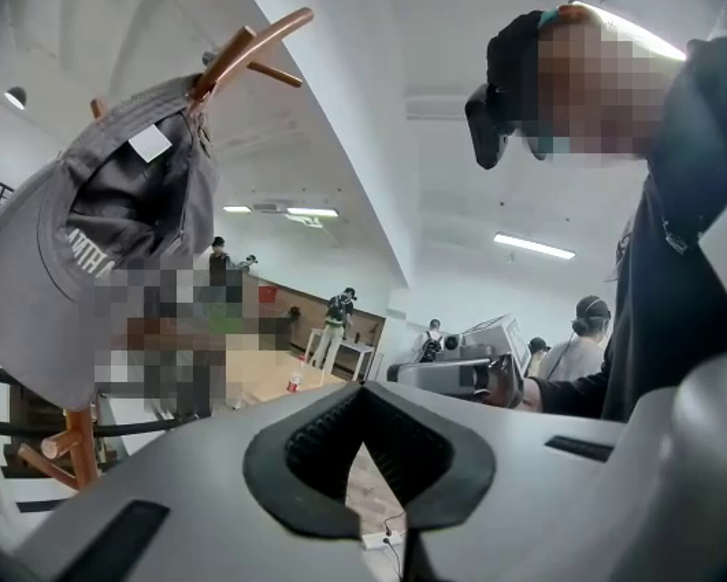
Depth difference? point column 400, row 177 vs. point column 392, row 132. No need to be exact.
0.5 meters, approximately.
